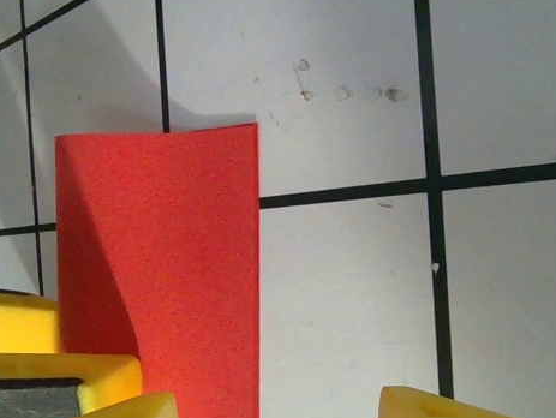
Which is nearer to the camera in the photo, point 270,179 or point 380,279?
point 380,279

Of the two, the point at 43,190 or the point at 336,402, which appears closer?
the point at 336,402

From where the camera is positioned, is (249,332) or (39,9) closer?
(249,332)

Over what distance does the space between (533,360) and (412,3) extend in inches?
3.83

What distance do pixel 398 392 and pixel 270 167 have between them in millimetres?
90

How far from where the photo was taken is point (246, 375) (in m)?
0.160

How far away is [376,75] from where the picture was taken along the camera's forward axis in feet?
0.451

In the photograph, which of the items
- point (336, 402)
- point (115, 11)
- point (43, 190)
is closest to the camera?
point (336, 402)

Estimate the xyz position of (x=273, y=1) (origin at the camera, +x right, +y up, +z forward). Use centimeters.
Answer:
(-0.2, 6.7, 15.7)

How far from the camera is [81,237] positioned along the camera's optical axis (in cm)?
19.0

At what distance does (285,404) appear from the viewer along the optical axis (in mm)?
154

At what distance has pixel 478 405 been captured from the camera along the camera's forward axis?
12.0cm

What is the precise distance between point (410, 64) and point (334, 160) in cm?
3.3

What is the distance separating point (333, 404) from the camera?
0.144 m

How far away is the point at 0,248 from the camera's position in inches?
10.25

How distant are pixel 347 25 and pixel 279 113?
0.033m

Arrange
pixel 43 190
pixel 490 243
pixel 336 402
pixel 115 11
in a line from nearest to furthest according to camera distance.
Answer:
pixel 490 243 → pixel 336 402 → pixel 115 11 → pixel 43 190

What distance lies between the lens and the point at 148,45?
0.625 feet

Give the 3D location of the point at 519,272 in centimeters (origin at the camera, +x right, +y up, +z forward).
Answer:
(5.9, -1.5, 11.6)

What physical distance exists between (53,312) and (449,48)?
182mm

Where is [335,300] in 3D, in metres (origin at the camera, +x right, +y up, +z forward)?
(0.018, -0.028, 0.144)

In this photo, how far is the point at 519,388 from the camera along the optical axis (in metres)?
0.115

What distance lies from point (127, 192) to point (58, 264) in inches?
1.81
